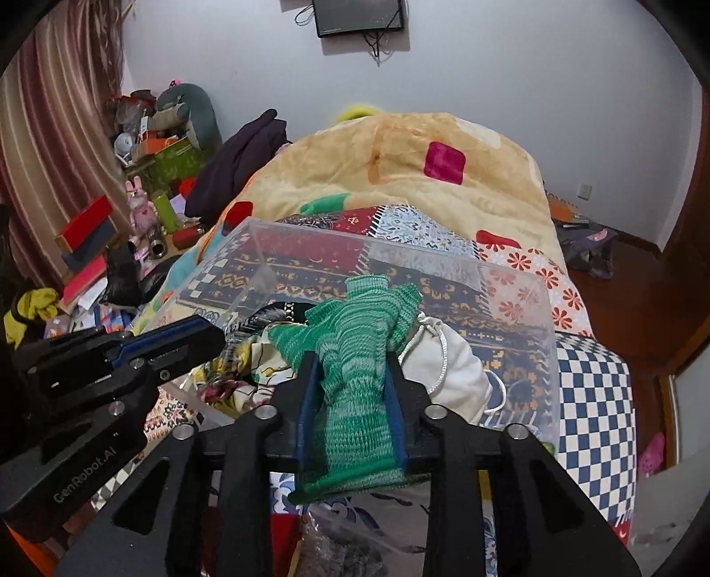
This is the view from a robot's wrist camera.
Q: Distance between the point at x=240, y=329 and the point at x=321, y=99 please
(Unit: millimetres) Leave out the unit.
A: 1416
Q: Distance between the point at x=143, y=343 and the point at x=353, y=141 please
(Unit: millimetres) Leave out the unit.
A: 584
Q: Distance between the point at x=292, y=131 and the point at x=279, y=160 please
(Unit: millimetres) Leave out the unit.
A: 897
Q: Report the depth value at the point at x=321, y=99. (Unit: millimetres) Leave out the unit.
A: 1150
